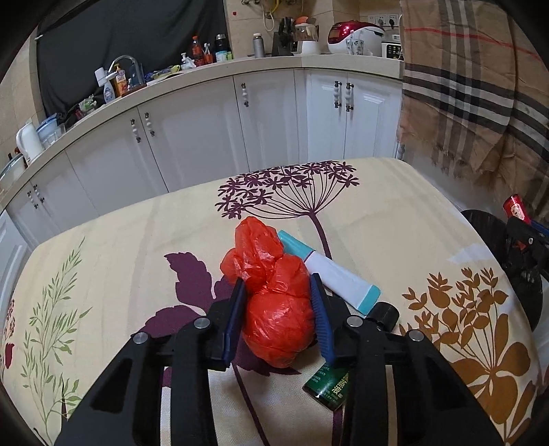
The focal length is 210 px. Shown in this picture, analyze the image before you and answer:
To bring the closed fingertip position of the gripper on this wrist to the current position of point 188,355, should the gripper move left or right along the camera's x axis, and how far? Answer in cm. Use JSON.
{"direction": "left", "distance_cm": 3.0}

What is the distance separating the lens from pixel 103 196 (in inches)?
30.51

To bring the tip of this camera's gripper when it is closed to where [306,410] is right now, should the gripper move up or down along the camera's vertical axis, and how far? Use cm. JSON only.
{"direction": "down", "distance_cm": 6.7}

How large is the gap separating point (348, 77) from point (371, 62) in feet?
0.512

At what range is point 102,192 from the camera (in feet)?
2.506

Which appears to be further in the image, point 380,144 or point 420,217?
point 380,144

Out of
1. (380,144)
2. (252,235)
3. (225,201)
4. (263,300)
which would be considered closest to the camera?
(263,300)

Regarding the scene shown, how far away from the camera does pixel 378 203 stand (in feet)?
0.648

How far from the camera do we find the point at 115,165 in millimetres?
729

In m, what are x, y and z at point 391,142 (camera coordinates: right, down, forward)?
(0.369, -0.287, 0.570)

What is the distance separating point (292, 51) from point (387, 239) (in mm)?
1285

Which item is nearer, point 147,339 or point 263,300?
point 147,339

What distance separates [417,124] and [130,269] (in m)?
0.633

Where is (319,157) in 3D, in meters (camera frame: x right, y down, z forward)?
(0.220, -0.383, 1.054)

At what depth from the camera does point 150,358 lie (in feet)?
0.184

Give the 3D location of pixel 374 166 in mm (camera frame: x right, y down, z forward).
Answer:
(130, -86, 251)

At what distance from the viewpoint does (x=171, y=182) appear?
36.55 inches

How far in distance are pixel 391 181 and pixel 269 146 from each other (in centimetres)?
90.9

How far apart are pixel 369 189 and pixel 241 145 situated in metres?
0.885

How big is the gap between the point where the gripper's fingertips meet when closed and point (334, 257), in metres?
0.055

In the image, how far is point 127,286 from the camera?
0.502 ft

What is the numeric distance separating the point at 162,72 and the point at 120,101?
0.604 metres

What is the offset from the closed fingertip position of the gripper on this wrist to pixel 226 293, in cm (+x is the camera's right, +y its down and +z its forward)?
(-3.7, 1.1, 1.6)

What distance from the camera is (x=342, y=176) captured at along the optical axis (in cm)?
23.6

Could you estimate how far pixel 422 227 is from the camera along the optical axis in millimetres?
169

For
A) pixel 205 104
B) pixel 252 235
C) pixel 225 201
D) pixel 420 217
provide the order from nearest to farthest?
pixel 252 235 → pixel 420 217 → pixel 225 201 → pixel 205 104

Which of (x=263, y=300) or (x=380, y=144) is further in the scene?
(x=380, y=144)
